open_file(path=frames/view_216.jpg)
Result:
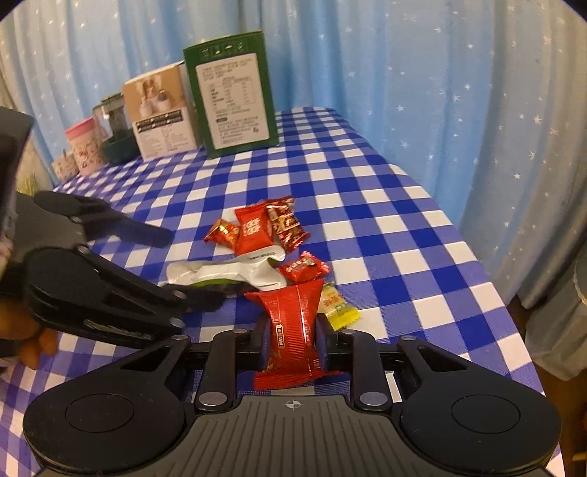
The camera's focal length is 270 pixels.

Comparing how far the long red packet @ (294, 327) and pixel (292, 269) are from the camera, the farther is pixel (292, 269).
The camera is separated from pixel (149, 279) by 0.25 metres.
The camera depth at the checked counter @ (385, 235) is 0.26 metres.
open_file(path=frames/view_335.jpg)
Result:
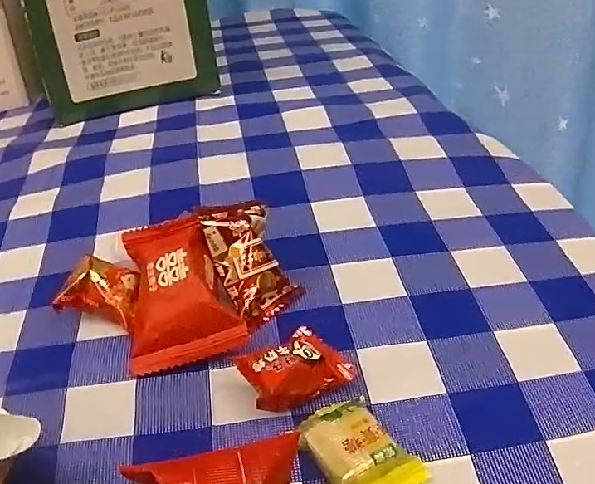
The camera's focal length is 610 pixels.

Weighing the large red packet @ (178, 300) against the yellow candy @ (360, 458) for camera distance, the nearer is the yellow candy.
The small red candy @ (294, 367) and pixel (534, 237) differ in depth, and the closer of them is the small red candy @ (294, 367).
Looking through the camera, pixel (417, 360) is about 0.23 metres away.
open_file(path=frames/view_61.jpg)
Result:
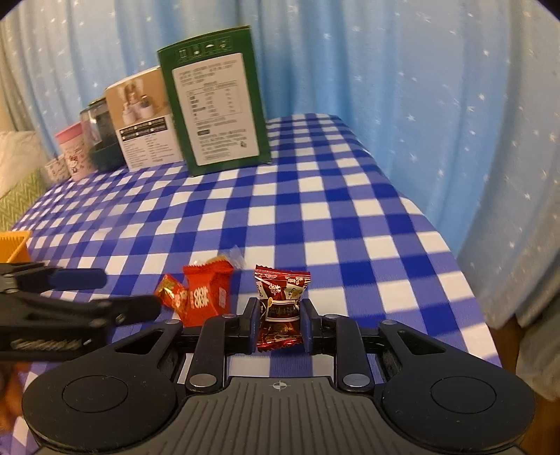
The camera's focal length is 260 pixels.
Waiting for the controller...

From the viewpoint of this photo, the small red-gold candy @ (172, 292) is 0.19 metres away.
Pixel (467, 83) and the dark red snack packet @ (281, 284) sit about 0.68 metres from each other.
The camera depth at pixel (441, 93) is 0.46 metres.
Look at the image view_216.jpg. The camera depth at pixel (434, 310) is 0.19 metres.
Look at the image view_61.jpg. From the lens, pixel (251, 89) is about 0.30 metres away.
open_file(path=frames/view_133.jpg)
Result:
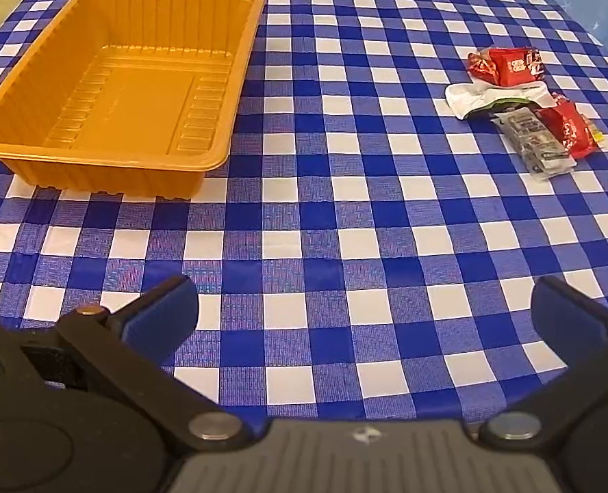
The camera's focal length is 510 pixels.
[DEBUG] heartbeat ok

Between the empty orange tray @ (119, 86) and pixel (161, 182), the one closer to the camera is pixel (161, 182).
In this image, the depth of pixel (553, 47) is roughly 0.57 metres.
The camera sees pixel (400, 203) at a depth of 0.40 metres.
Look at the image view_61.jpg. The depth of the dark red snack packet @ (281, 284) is 0.14 metres.
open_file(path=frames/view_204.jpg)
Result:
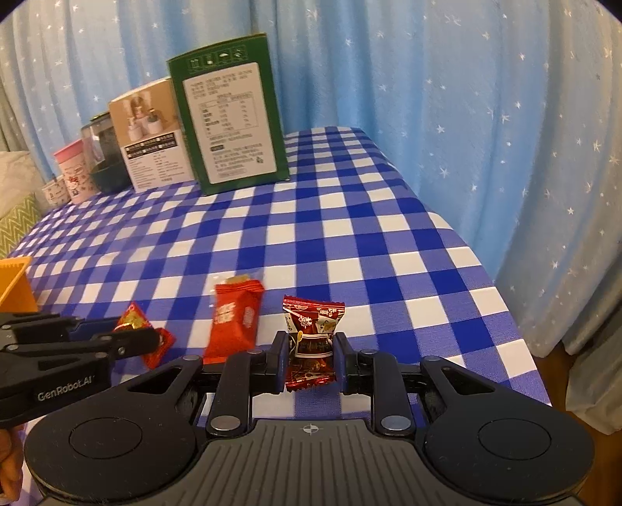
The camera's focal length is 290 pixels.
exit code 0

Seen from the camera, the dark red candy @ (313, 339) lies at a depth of 0.14 metres.
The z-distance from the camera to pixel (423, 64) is 0.48 metres.
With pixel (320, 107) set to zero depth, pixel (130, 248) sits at -0.26 metres.
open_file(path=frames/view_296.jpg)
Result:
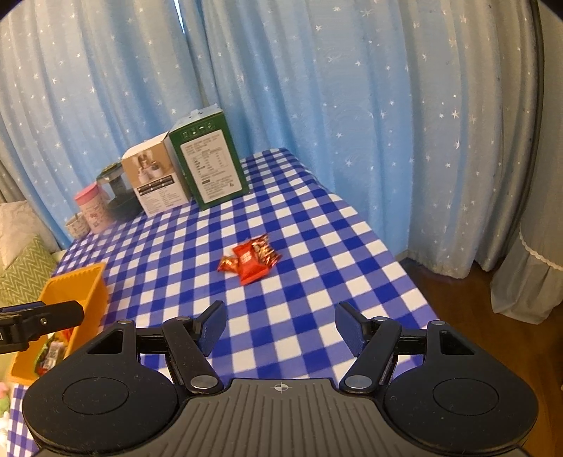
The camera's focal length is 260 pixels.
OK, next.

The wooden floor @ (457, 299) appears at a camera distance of 1.04 metres.
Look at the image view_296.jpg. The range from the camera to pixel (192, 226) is 0.56 metres.
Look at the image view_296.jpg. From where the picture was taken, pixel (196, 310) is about 0.38 metres away.
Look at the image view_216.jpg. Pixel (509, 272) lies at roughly 0.82 metres from the camera.
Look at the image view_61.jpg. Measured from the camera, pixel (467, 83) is 0.43 metres away.
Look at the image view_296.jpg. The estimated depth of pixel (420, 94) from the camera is 0.69 metres.
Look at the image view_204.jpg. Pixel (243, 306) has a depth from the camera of 0.19 metres.
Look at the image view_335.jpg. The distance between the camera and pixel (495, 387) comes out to 0.22 metres.
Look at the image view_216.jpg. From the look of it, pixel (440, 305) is 0.19 metres from the camera.
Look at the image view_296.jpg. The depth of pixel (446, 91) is 0.64 metres.
